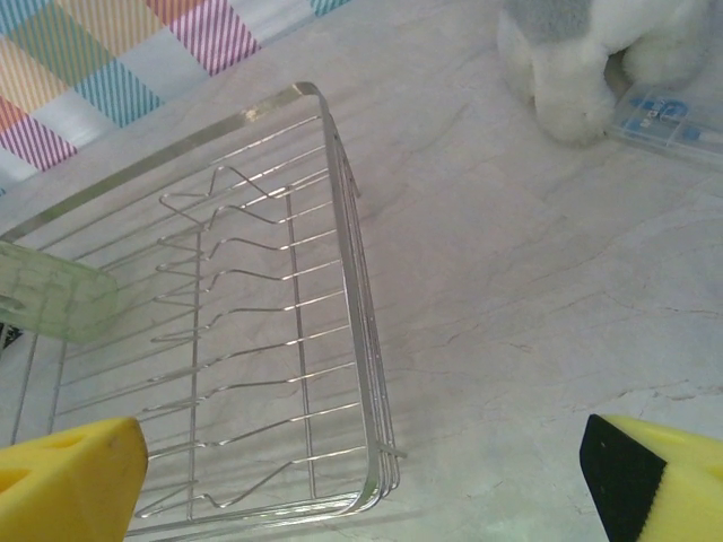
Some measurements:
Q1. Which one is more distant from the lens: the spot at column 109, row 464 or the spot at column 693, row 285?
A1. The spot at column 693, row 285.

Q2. Depth of the spot at column 618, row 124 from the viewer, in cm? Write numbers in words.
A2. Thirty-three centimetres.

Q3. How far away does the spot at column 449, row 416 sit from the point where this was shot, in cm? Write numbers in words.
A3. Thirty-one centimetres.

Q4. Is the spot at column 233, row 268 less than 20 centimetres out from the lens?
A4. No.

Q5. The spot at column 703, row 22 — depth, in cm? Write numbers in words.
A5. Thirty centimetres.

Q6. Tell me the distance from the viewpoint to the spot at column 693, row 93. I need it in cm. Write numbers in words.
A6. Thirty-two centimetres.

